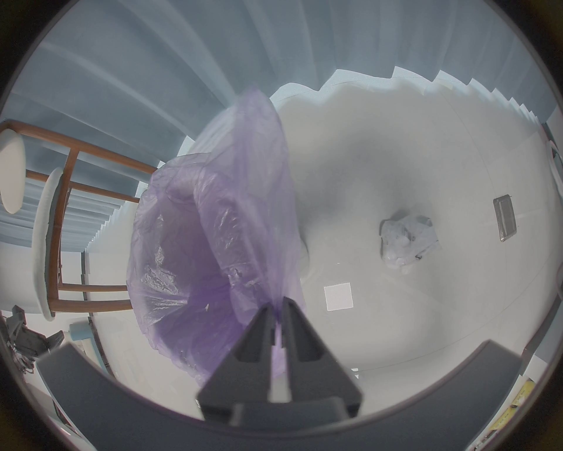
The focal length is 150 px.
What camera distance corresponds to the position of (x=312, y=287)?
0.317 metres

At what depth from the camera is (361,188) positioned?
30.5 centimetres

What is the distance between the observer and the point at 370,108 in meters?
0.297

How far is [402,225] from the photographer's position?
0.236 meters

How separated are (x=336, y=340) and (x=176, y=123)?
2.347 ft

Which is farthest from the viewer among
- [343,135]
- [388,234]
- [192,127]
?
[192,127]

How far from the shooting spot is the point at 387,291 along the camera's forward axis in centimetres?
26.2

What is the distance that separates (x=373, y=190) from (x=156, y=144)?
2.199 feet

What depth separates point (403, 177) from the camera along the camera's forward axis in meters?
0.273

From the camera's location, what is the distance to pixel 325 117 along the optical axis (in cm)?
33.5

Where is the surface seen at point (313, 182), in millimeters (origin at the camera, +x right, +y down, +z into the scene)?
(74, -99, 339)

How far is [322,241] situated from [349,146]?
9.04 inches

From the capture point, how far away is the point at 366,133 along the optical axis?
0.301m

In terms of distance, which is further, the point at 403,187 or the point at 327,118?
the point at 327,118

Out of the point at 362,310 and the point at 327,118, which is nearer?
the point at 362,310

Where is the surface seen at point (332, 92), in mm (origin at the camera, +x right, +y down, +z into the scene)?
(145, -376, 331)

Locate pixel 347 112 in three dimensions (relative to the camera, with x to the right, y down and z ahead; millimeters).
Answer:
(172, -293, 317)

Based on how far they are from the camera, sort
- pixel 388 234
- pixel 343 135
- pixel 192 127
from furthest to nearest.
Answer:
pixel 192 127 → pixel 343 135 → pixel 388 234

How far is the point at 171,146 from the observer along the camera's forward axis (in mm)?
445

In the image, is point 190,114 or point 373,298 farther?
point 190,114

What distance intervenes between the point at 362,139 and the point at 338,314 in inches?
15.87

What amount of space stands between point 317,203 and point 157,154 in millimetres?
563

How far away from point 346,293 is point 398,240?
149 millimetres
